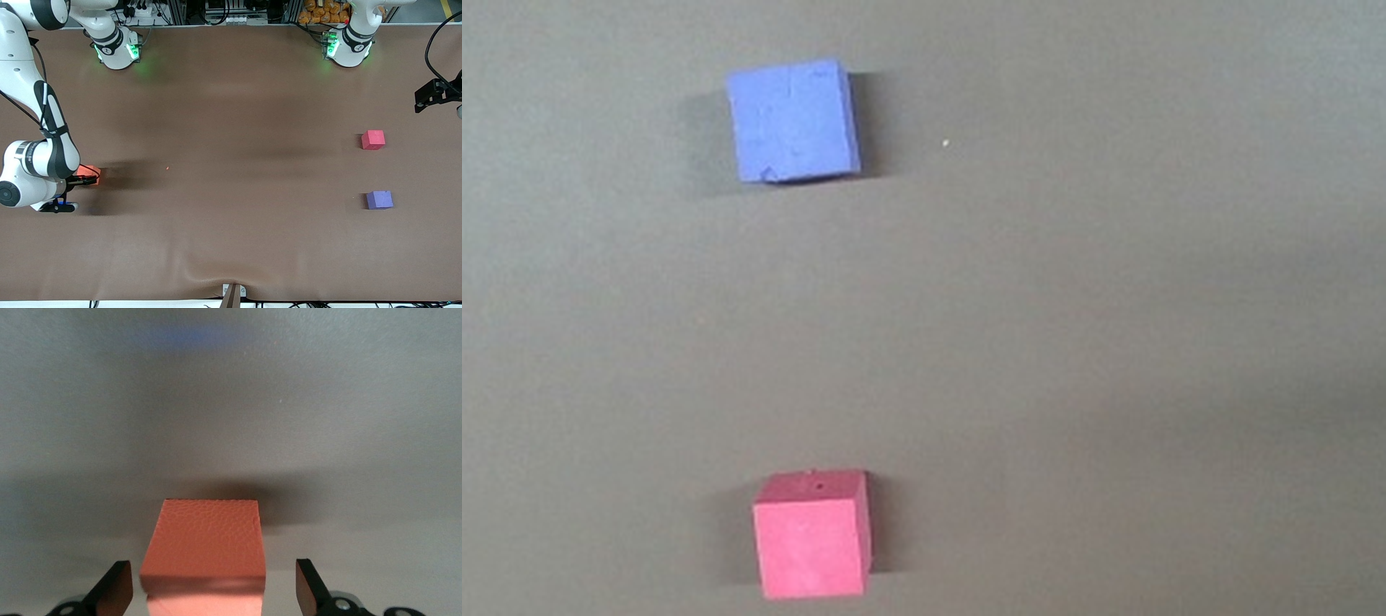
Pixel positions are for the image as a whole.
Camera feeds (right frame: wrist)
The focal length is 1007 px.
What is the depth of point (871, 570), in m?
0.647
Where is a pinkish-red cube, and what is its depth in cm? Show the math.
Location: (812, 536)
Edge pixels: (809, 471), (815, 597)
Size in pixels = √((815 − 809)² + (597 − 471)²) = 126 px
True size ≈ 7.7 cm
Depth = focal length × true size / size in pixels = 1007 × 7.7 / 126 = 61.5 cm
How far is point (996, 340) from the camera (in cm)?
61.6
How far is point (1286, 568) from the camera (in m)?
0.634
